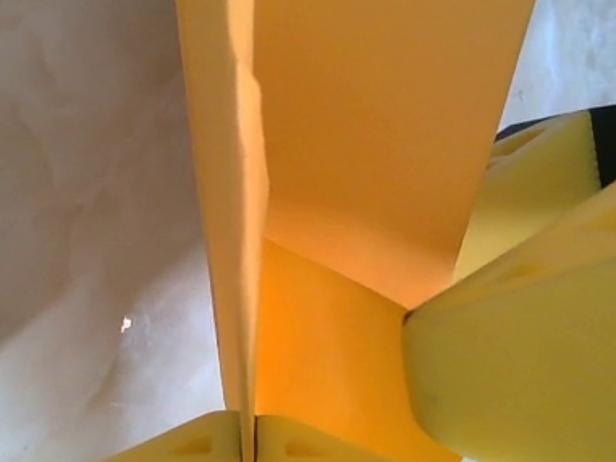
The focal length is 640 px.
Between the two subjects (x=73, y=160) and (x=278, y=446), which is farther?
(x=73, y=160)

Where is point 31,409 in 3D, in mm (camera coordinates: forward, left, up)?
(111, 50, -32)

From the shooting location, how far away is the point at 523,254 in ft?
0.250

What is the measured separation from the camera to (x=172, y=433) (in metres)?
0.082

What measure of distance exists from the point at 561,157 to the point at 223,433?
8.1cm

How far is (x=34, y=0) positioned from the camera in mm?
104

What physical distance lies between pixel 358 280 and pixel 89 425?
0.060 meters

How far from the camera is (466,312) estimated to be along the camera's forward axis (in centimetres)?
7.3

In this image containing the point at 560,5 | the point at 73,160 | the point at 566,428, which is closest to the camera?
the point at 566,428

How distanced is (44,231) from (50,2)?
41 mm

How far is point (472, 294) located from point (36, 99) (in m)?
0.079

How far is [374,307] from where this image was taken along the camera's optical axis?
0.109 metres

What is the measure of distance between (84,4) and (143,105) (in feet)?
0.072

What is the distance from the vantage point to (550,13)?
27.4 cm

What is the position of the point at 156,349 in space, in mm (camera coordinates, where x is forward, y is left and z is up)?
(132, 32, -25)

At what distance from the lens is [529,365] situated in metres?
0.068

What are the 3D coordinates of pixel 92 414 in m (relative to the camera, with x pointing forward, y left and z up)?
(0.122, 0.042, -0.036)

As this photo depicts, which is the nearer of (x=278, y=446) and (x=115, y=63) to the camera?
(x=278, y=446)

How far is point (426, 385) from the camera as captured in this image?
8.0 cm

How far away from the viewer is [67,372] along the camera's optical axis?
11.6 cm

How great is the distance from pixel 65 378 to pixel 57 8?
0.222 ft

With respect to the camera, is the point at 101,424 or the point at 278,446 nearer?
the point at 278,446

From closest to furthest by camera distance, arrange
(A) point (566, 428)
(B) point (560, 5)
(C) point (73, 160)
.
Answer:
(A) point (566, 428), (C) point (73, 160), (B) point (560, 5)
